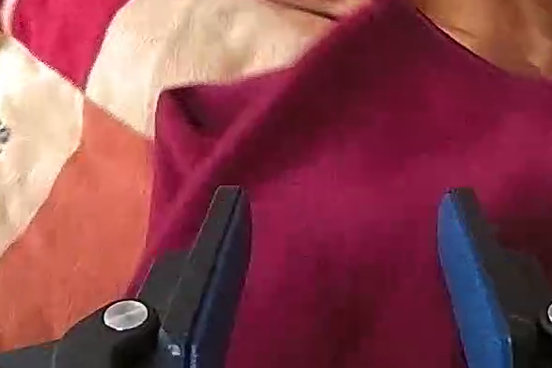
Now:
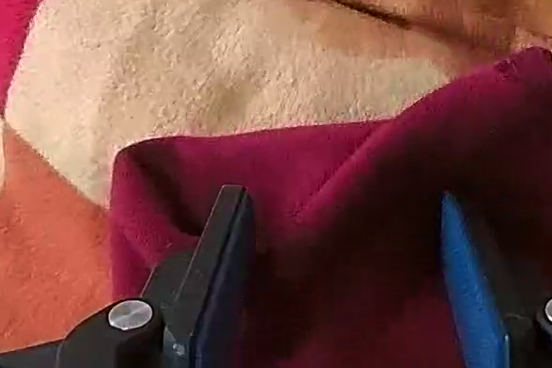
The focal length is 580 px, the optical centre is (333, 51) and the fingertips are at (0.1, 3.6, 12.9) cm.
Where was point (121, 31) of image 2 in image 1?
[167, 31]
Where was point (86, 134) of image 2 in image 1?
[144, 97]
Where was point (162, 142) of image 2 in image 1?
[192, 88]
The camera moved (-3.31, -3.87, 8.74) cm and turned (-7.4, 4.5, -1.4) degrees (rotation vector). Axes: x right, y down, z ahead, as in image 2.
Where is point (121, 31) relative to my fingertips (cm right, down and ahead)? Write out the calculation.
Same point in image 1: (167, 31)
Lens distortion: small
Without the rotation = (167, 31) rotated by (7.4, -4.5, 1.4) degrees = (115, -51)
Disparity in y = -51 - 31 = -82 px
Pixels from centre = -51 - 51 = -102 px
Depth = (focal length × move down - pixels from centre × move ahead) / disparity = (580 × (-3.87) - (-102) × 8.74) / (-82) = (-2244.6 - (-891.48)) / (-82) = -1353.12 / (-82) = 16.5 cm
Right of the camera ≈ -6.3 cm
Down from the camera ≈ -0.6 cm
From the fingertips = (right, down, depth) - fingertips = (-6.3, -0.6, 16.5) - (0.1, 3.6, 12.9) = (-6.4, -4.2, 3.6) cm
If I closed now, would that point be between the fingertips? no
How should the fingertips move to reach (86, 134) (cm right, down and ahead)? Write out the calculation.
Same point in image 1: (144, 97)
Lens distortion: noticeable, but triangulation still works here
Without the rotation = (144, 97) rotated by (7.4, -4.5, 1.4) degrees = (92, 17)
Disparity in y = 17 - 134 = -117 px
Pixels from centre = 17 - 51 = -34 px
Depth = (focal length × move down - pixels from centre × move ahead) / disparity = (580 × (-3.87) - (-34) × 8.74) / (-117) = (-2244.6 - (-297.16)) / (-117) = -1947.44 / (-117) = 16.6 cm
Right of the camera ≈ -7.6 cm
Down from the camera ≈ 2.5 cm
From the fingertips = (right, down, depth) - fingertips = (-7.6, 2.5, 16.6) - (0.1, 3.6, 12.9) = (-7.7, -1.1, 3.7) cm
If I closed now, would that point be between the fingertips? no
